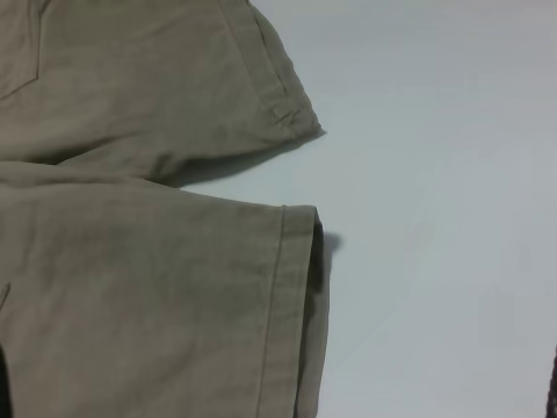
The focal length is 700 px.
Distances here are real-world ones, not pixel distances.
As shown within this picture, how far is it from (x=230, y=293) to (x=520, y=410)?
0.548 feet

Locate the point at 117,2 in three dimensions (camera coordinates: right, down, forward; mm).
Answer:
(-140, -179, 606)

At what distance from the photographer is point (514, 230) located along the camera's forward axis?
0.446m

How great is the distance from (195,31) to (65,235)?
0.227 metres

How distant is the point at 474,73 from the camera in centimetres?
54.8

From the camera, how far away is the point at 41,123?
1.645 ft

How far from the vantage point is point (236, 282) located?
1.360 ft

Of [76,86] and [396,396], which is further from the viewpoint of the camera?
[76,86]

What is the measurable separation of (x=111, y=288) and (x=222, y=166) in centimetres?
12.3

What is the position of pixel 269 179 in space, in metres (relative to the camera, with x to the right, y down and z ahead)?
(-0.006, -0.020, 0.476)

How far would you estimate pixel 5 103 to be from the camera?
1.695ft

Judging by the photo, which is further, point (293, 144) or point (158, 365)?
point (293, 144)

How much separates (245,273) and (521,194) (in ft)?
0.626

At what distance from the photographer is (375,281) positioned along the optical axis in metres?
0.419

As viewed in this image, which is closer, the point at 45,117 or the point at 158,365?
the point at 158,365

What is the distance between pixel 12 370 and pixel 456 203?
0.947ft

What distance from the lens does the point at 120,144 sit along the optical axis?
0.488 meters

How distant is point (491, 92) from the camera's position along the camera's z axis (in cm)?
53.4

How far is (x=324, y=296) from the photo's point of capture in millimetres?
414

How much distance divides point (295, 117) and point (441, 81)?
120 millimetres

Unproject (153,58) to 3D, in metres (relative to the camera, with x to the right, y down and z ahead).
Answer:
(-0.099, -0.120, 0.555)
